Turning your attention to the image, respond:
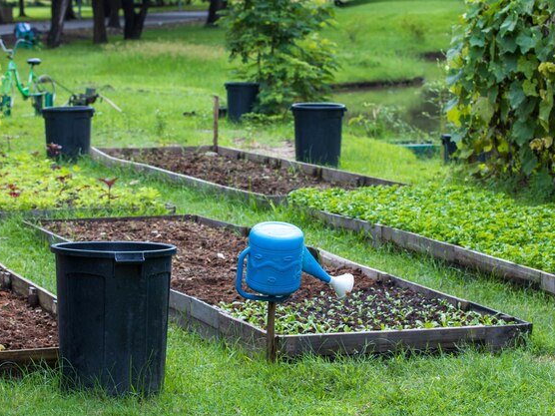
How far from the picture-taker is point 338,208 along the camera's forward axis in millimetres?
9529

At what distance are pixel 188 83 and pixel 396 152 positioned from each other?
40.2 ft

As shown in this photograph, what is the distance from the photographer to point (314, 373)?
18.6ft

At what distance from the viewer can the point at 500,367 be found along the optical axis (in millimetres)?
5786

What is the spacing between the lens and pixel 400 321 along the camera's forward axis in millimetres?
6504

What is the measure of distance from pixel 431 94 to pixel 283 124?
37.7ft

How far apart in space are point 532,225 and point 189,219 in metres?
3.11

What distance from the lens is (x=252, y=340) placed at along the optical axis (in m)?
6.01

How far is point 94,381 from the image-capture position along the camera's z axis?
5.19m

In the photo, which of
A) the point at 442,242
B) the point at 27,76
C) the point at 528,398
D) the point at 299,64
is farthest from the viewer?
the point at 27,76

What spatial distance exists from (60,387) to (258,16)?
13563mm

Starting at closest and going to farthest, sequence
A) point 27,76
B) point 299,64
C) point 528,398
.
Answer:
1. point 528,398
2. point 299,64
3. point 27,76

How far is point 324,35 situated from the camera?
133ft

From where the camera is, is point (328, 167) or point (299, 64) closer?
point (328, 167)

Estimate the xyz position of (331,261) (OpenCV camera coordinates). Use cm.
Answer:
(41, 41, 791)

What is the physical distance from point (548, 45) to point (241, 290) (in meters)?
5.74

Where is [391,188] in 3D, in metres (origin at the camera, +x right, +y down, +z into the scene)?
(1.15, -0.20, 10.46)

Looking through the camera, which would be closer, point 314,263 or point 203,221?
point 314,263

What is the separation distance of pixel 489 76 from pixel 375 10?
1564 inches

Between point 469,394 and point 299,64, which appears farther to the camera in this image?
point 299,64

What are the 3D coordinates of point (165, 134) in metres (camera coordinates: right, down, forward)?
(-1.73, -1.14, 16.02)

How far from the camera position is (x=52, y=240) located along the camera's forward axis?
8576 millimetres

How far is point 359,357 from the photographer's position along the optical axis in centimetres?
592
